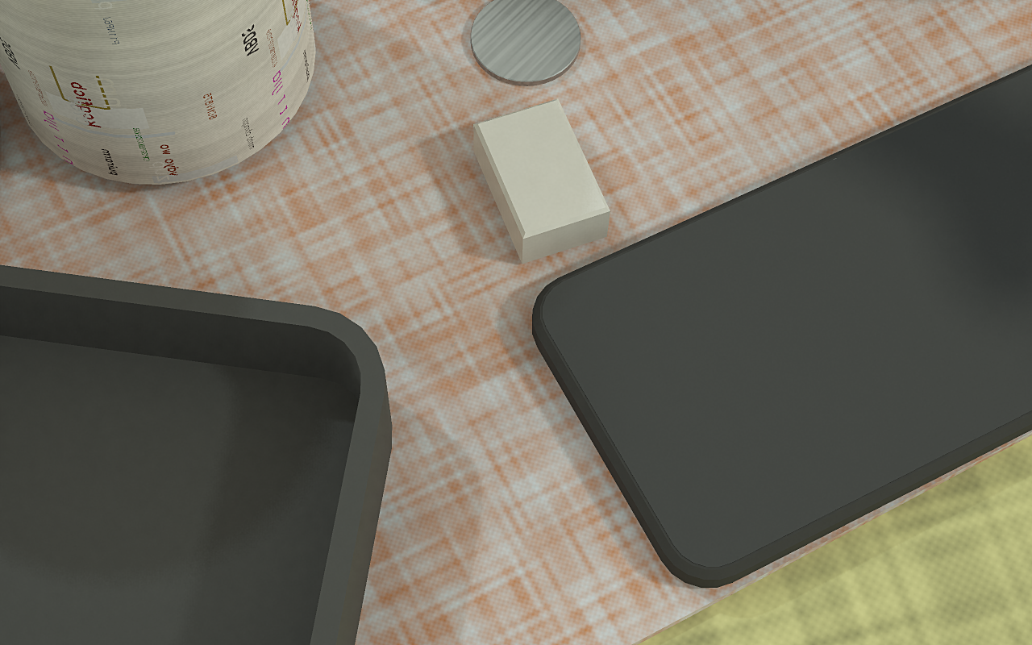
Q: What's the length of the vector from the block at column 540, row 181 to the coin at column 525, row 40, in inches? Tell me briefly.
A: 1.8 inches or so.
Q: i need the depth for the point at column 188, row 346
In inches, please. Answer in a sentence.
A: The camera is 12.9 inches from the point at column 188, row 346.
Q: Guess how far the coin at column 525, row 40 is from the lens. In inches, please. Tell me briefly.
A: 14.7 inches, roughly.
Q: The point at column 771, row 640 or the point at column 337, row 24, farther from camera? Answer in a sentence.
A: That would be the point at column 337, row 24.
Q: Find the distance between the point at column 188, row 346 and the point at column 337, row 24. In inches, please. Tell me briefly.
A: Around 3.6 inches.
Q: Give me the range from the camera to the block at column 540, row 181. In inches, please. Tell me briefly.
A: Depth: 13.6 inches.
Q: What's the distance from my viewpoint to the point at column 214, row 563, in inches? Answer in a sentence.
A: That's 12.4 inches.
